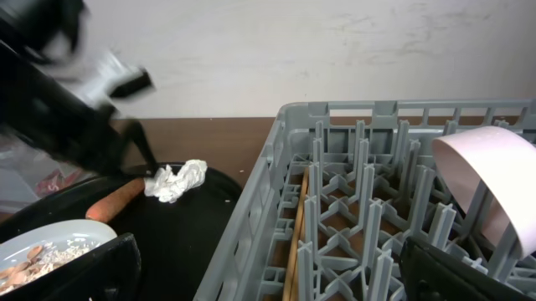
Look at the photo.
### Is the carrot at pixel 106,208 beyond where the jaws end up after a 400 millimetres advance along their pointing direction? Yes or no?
No

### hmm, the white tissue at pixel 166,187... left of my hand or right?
Left

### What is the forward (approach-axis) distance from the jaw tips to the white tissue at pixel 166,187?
26.7 centimetres

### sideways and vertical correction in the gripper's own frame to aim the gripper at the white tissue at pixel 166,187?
14.8 centimetres left and 14.5 centimetres down

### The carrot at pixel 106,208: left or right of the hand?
Left

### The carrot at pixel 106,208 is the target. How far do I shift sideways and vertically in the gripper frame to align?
21.4 centimetres left and 15.1 centimetres down

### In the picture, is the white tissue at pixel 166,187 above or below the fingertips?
Above

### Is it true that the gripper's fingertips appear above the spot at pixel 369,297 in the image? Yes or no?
Yes

